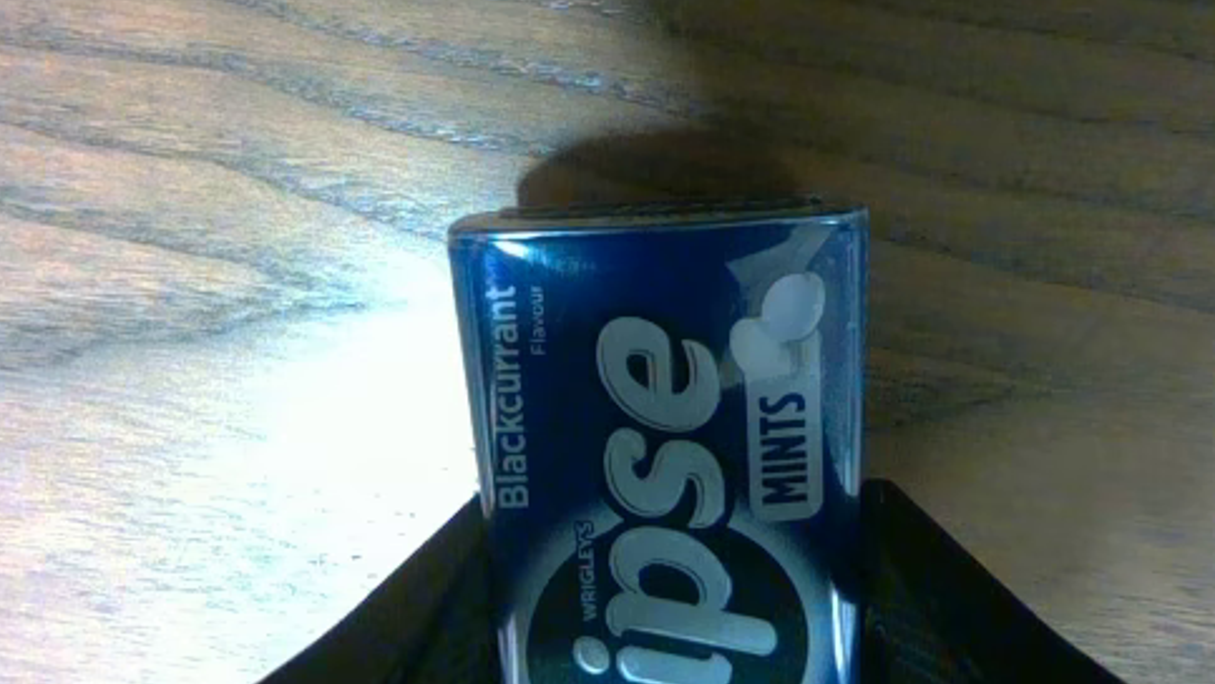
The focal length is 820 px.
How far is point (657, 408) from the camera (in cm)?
7.4
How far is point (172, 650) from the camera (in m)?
0.106
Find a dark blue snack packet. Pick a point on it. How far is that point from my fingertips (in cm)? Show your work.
Where the fingertips would meet: at (679, 547), depth: about 9.5 cm
Dark blue snack packet: at (665, 318), depth: about 7.3 cm
Ahead = object depth - fingertip depth = 7.3 - 9.5 = -2.2 cm
Right of the fingertips: about -0.1 cm
Down from the fingertips: about -2.9 cm
Distance = sqrt(ahead^2 + right^2 + down^2) = sqrt((-2.2)^2 + (-0.1)^2 + (-2.9)^2) = 3.6 cm
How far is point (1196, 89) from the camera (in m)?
0.091
